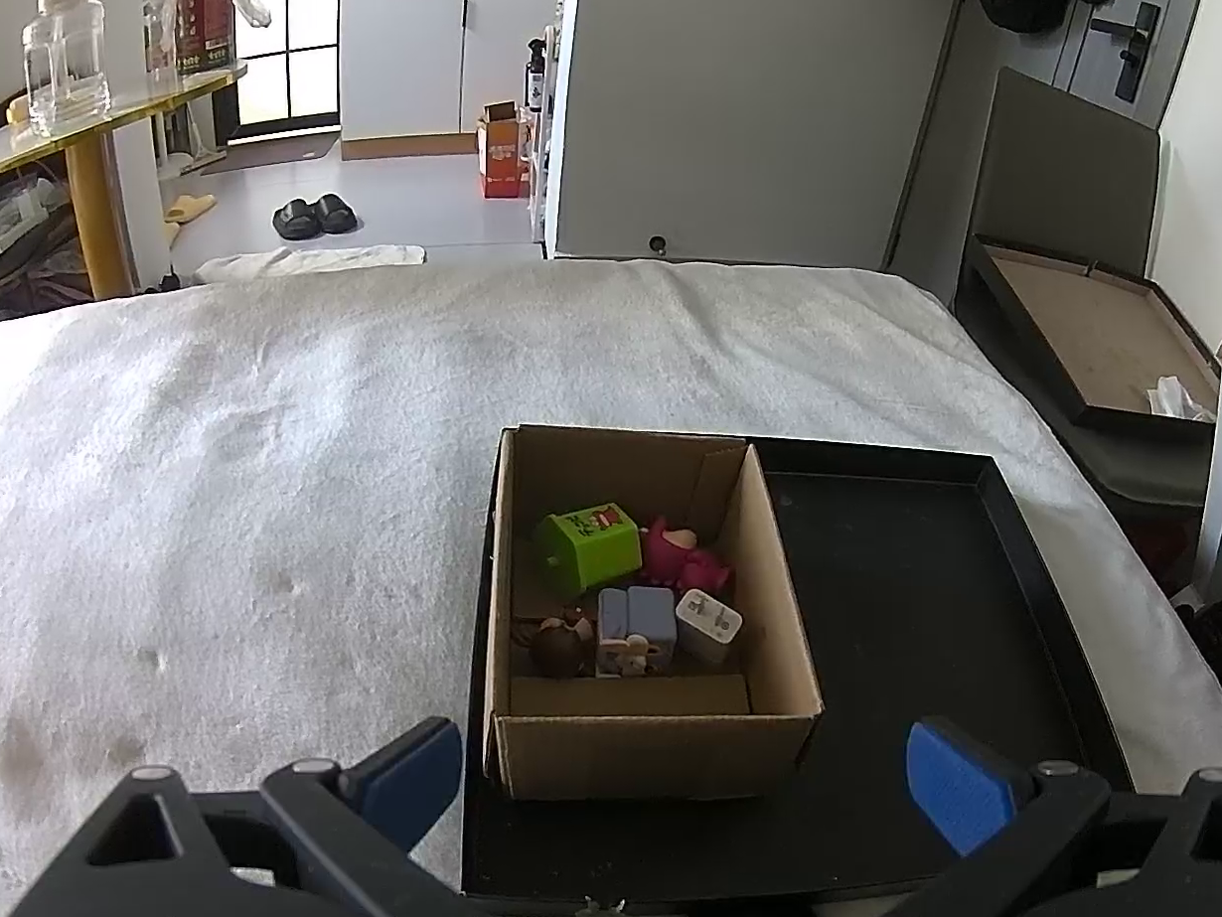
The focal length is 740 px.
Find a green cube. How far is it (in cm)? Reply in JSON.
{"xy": [588, 547], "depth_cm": 40.3}
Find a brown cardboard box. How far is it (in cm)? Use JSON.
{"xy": [732, 731], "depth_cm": 30.7}
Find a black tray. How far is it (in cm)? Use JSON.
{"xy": [931, 606], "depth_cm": 48.3}
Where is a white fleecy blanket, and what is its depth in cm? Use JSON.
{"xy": [191, 526], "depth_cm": 43.8}
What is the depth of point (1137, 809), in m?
0.081
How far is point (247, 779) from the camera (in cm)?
32.9
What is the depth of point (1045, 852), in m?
0.072
